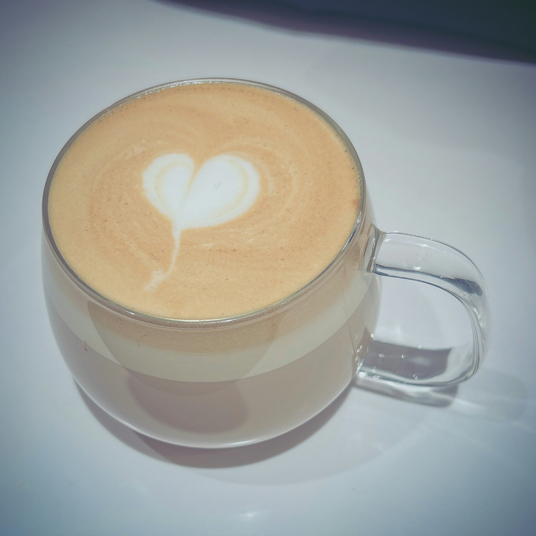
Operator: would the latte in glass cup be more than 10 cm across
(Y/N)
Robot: N
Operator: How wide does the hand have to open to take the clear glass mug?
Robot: 11.0 cm
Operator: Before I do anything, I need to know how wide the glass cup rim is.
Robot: 7.8 cm
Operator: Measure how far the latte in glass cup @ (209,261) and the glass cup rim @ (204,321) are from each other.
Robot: 2.3 cm
